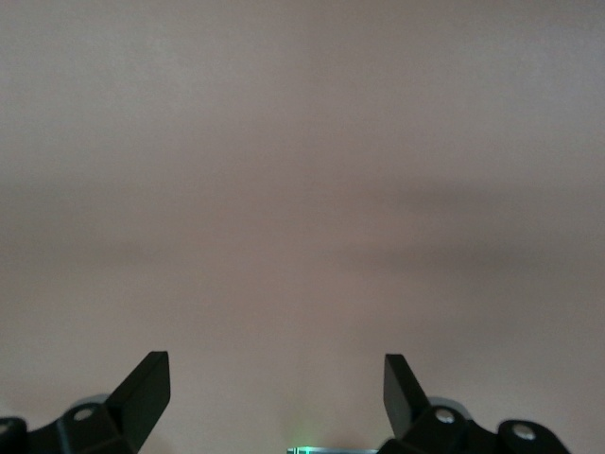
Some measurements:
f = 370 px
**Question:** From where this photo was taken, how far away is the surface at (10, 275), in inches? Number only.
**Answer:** 22.7

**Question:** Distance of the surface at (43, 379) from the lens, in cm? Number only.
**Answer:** 63.4

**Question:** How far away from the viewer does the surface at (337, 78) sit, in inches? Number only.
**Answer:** 18.7

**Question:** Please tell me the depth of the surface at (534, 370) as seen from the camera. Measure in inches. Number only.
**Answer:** 23.4

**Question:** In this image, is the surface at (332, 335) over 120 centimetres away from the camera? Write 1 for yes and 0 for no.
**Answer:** 0

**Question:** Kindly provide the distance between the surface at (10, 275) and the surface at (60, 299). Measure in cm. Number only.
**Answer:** 8.2

